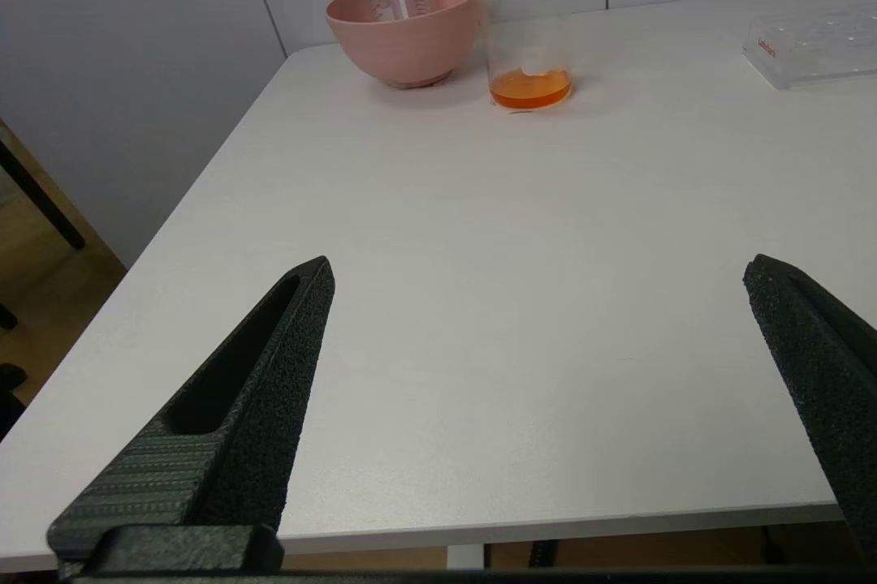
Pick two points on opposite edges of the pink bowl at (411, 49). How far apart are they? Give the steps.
Actual size ≈ 12.1 cm
Edge pixels: (341, 44), (473, 44)
Size in pixels = 473 − 341 = 132 px
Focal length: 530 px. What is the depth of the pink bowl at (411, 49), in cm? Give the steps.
Distance = focal length × actual size / size in pixels = 530 × 12.1 / 132 = 48.6 cm
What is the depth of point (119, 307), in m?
0.33
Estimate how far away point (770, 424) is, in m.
0.23
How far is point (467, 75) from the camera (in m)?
0.52
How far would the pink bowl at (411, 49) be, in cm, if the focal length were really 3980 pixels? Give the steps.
Distance = focal length × actual size / size in pixels = 3980 × 12.1 / 132 = 364.8 cm
